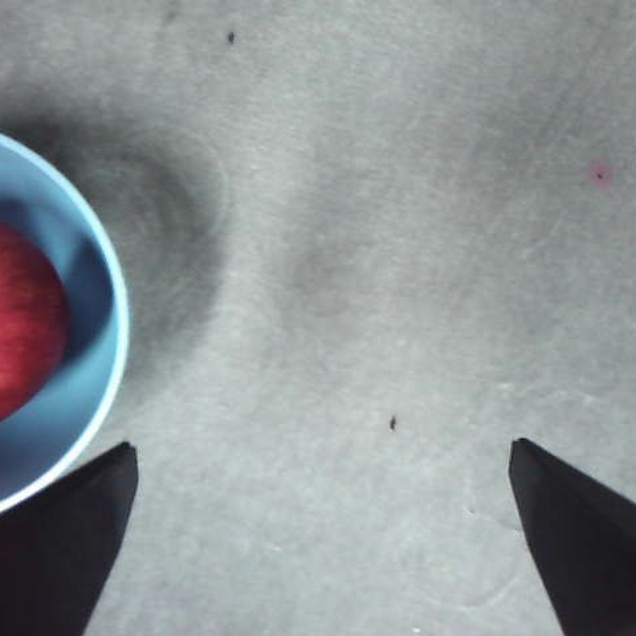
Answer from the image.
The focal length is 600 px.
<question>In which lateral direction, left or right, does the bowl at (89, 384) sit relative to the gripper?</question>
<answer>left</answer>
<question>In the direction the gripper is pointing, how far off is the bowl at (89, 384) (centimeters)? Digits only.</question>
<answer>8.4</answer>
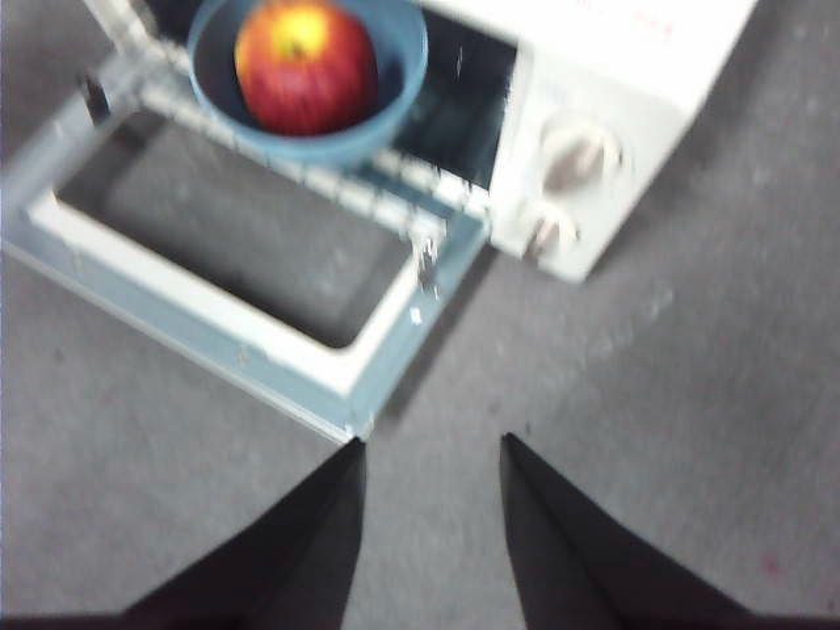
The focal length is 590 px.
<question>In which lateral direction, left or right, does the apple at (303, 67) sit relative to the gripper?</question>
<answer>left</answer>
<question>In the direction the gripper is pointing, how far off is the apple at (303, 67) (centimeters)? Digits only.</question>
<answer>21.5</answer>
